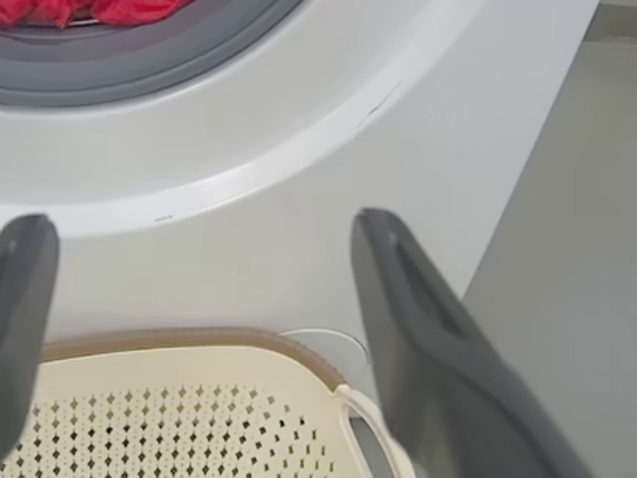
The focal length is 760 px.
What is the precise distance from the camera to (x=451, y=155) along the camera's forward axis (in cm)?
48.6

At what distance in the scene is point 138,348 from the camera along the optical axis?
53.0cm

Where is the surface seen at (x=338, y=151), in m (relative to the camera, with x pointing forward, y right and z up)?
(0.468, 0.013, 0.054)

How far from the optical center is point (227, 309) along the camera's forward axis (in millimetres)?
549

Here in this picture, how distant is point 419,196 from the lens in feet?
1.656

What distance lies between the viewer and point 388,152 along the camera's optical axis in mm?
476

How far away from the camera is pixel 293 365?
53.2 cm

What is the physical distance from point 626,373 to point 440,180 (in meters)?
0.435

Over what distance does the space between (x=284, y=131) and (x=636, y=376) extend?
0.537m

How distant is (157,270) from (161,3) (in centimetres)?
18.3

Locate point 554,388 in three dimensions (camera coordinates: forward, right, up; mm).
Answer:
(779, 223, -141)

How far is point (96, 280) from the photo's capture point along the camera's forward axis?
50.1cm

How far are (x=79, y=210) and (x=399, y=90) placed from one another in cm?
21.0

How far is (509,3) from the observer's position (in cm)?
41.9

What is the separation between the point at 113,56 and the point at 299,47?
4.23 inches

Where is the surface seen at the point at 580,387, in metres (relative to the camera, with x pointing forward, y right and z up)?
(0.792, 0.251, -0.142)

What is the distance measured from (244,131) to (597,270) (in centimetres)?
61.9

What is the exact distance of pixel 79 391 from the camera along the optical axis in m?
0.522
